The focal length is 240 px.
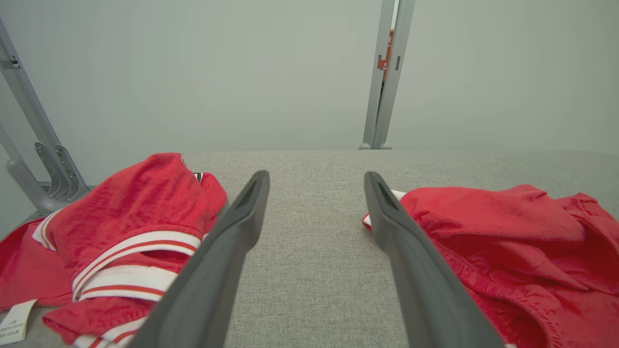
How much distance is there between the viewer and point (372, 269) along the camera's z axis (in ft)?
0.724

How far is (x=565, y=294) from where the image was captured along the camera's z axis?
0.170 meters

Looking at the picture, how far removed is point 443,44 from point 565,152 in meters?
0.368

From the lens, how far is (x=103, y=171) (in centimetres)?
76.8

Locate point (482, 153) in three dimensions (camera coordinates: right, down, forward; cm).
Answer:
(32.8, -2.4, 43.8)

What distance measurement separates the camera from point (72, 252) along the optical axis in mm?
191

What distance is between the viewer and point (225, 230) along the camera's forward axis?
0.074 m

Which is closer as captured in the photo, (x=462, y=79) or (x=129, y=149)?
(x=462, y=79)

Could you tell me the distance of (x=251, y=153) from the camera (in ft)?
1.396

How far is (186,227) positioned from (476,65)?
2.573 feet

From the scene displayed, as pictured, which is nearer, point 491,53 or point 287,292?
point 287,292

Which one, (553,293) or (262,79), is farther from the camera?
(262,79)

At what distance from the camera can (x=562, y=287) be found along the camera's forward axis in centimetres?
17.2

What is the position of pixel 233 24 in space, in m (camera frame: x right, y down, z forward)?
(-0.182, -0.346, 0.570)

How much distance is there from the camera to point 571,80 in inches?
25.95

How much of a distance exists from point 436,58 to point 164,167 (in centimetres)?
69.0

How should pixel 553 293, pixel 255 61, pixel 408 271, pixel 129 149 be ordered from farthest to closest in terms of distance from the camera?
pixel 129 149 > pixel 255 61 > pixel 553 293 > pixel 408 271

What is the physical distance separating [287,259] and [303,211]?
0.068m

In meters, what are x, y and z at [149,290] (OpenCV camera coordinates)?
(-0.115, 0.090, 0.168)

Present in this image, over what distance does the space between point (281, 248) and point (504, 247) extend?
192mm

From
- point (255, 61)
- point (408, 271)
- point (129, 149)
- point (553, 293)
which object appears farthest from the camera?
point (129, 149)

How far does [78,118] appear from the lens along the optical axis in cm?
67.4

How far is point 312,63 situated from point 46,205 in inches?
34.11
